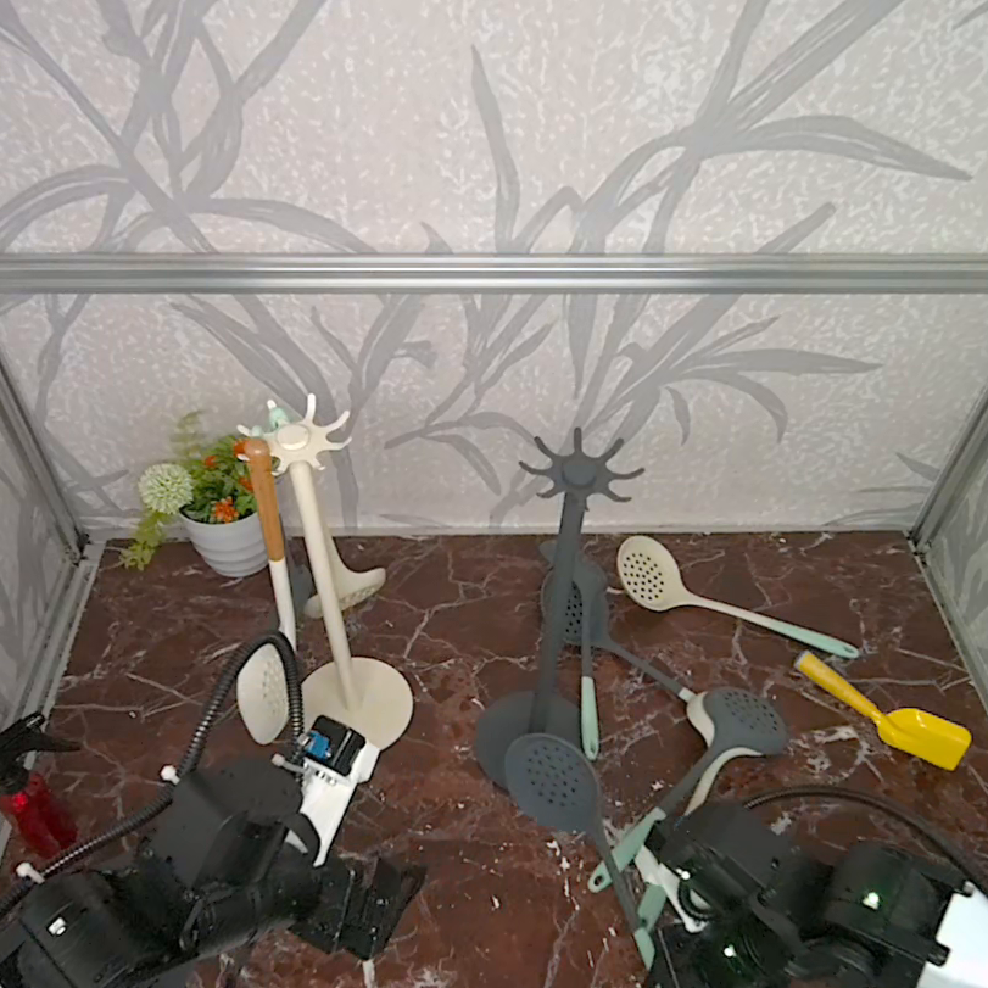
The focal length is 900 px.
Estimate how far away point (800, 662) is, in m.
1.066
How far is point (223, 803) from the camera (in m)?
0.486
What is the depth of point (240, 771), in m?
0.524
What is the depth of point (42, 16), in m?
0.791
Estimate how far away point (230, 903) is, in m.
0.535
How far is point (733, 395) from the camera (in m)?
1.116
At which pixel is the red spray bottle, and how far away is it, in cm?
(31, 811), 88.3 cm
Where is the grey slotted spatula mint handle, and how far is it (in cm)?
(581, 584), 111.4 cm
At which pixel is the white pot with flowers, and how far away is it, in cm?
(201, 489), 107.8 cm
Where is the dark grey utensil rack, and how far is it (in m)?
(579, 472), 0.720 m
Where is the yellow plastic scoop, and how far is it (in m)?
(920, 736), 1.013 m
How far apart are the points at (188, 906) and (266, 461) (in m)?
0.376
